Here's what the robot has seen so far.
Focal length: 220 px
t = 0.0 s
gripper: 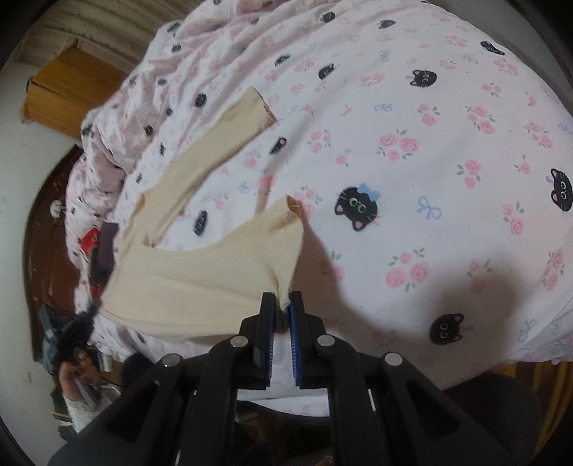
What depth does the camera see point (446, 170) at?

roughly 0.115 metres

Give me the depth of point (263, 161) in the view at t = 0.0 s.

roughly 0.230 metres

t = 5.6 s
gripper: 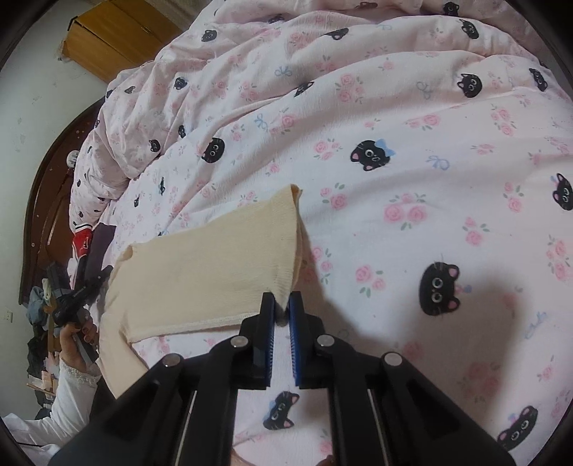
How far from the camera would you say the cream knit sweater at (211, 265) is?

roughly 0.198 metres

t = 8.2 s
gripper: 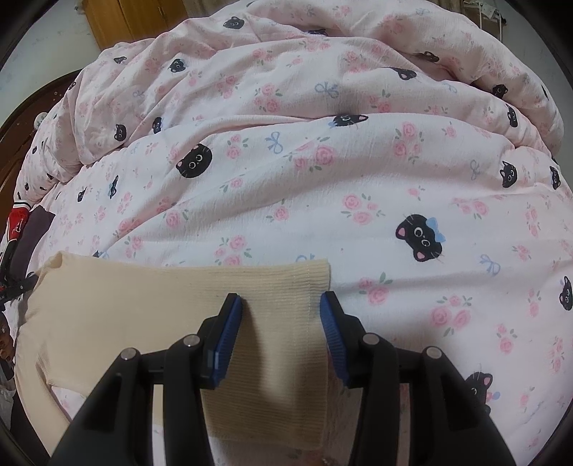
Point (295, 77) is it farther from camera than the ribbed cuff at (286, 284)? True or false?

true

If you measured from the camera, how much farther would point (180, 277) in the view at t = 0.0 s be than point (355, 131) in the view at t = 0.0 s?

roughly 0.071 metres

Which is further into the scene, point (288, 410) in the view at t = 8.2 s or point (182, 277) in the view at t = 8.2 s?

point (182, 277) in the view at t = 8.2 s

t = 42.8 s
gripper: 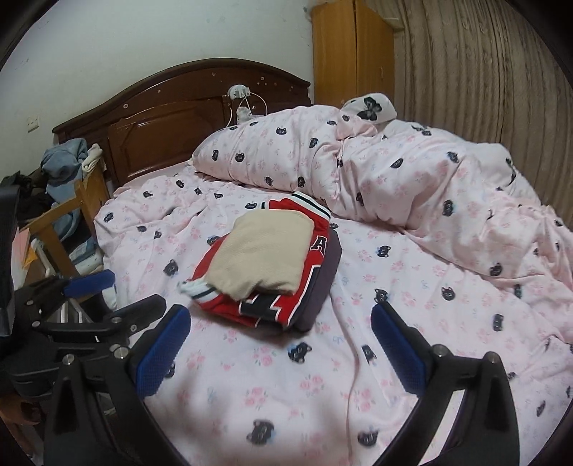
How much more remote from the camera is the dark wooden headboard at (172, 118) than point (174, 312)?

roughly 0.850 metres

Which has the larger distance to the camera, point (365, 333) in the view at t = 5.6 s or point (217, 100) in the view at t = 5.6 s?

point (217, 100) in the view at t = 5.6 s

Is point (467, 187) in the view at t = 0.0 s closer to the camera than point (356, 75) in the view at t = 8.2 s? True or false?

true

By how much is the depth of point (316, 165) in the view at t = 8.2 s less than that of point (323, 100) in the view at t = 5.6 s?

0.025 metres

